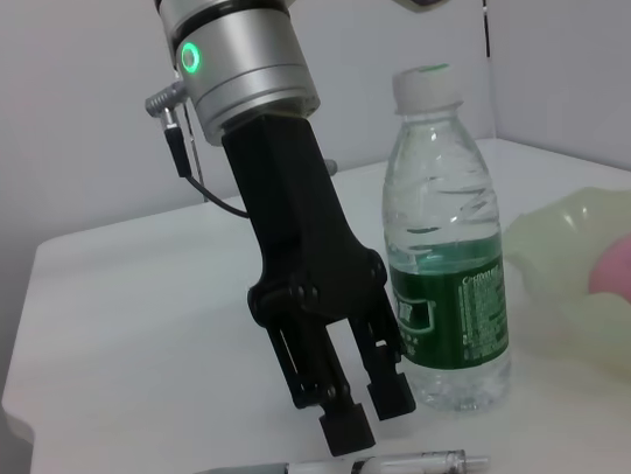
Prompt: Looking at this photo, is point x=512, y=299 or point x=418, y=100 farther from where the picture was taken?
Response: point x=512, y=299

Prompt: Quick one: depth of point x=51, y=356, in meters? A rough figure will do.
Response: 0.53 m

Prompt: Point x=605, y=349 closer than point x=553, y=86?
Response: yes

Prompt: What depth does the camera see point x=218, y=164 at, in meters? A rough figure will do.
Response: 0.90 m

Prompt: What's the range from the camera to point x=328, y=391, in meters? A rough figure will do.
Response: 0.30 m

